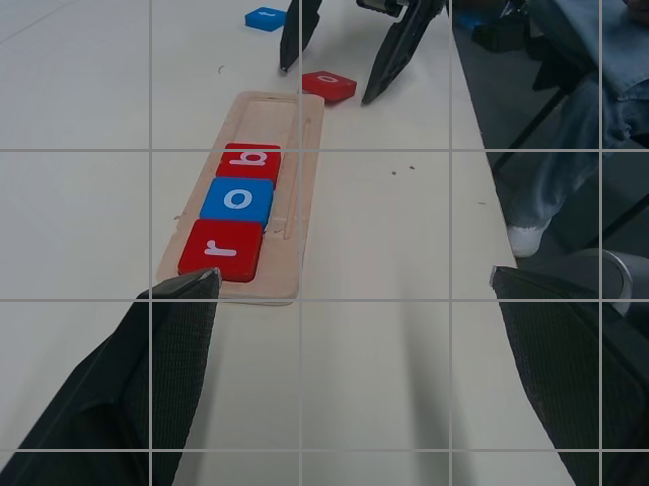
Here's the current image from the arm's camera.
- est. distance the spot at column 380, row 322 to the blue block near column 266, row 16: 0.354 meters
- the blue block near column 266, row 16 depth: 0.405 meters
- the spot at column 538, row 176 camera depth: 1.002 meters
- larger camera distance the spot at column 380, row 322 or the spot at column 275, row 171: the spot at column 275, row 171
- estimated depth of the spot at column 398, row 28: 0.285 meters
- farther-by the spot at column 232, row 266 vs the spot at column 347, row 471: 0.047 meters
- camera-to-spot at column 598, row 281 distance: 0.356 meters
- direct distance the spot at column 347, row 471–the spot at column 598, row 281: 0.319 meters
